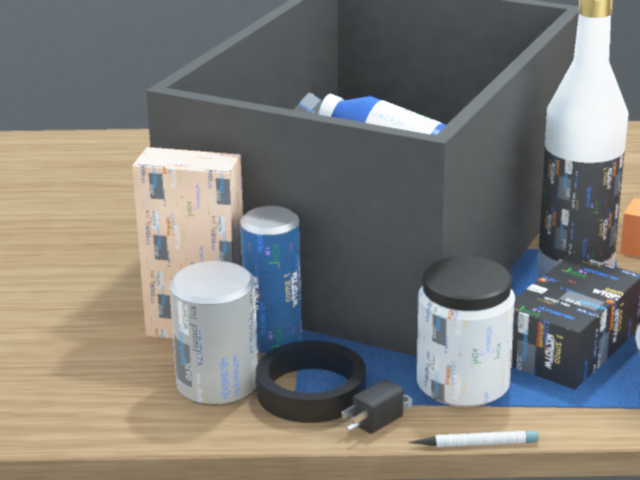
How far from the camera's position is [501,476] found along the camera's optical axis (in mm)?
1234

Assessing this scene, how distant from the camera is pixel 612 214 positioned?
1411 mm

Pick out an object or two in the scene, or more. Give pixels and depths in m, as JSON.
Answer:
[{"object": "bottle", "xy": [584, 151], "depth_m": 1.370}, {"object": "box", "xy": [574, 319], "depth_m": 1.293}]

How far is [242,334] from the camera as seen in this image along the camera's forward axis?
126.4 cm

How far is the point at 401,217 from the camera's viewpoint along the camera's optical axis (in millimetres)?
1296

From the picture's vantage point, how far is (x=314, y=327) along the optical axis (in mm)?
1394

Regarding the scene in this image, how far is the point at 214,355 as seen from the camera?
4.137ft

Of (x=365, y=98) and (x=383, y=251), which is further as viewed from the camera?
(x=365, y=98)

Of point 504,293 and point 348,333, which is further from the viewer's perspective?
point 348,333

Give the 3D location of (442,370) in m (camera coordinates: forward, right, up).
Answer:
(1.263, 0.106, -0.113)

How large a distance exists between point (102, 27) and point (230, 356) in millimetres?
3708

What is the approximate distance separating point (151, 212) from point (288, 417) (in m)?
0.230

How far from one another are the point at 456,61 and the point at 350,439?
1.840ft

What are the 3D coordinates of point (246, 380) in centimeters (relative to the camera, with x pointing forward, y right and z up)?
(128.8, -6.5, -12.4)

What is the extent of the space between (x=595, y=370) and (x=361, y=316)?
0.220m

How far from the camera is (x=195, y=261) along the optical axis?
1.347 m

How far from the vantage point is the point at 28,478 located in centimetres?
123.2

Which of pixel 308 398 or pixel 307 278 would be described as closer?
pixel 308 398
